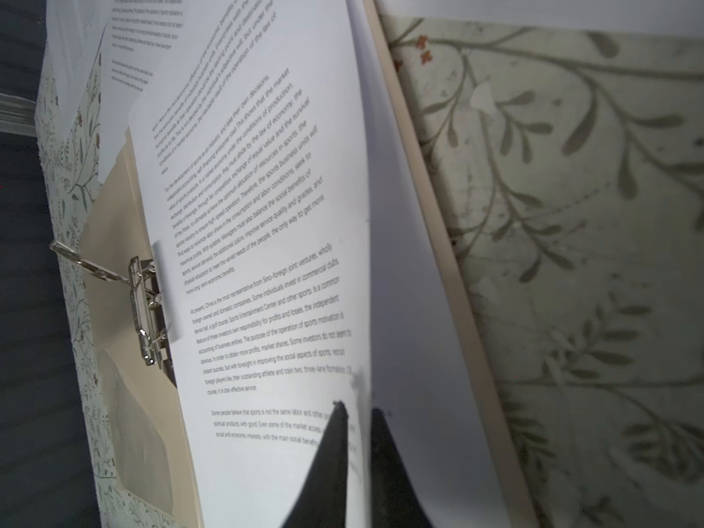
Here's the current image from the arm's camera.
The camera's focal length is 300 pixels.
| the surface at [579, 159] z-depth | 2.8 in |
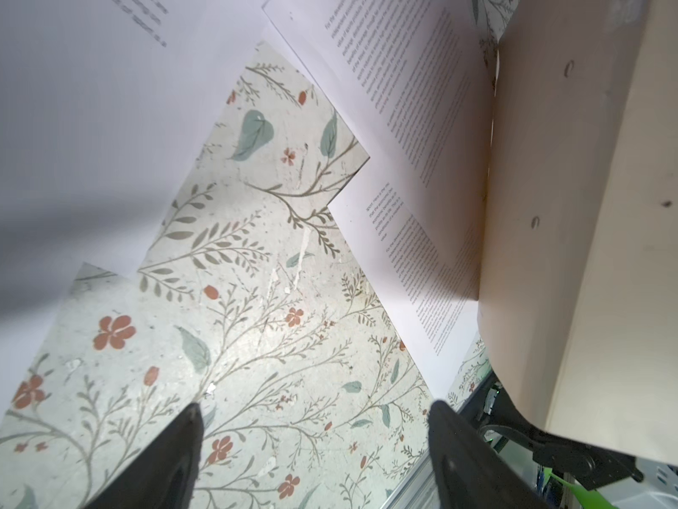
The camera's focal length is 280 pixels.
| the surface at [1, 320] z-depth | 4.0 in |
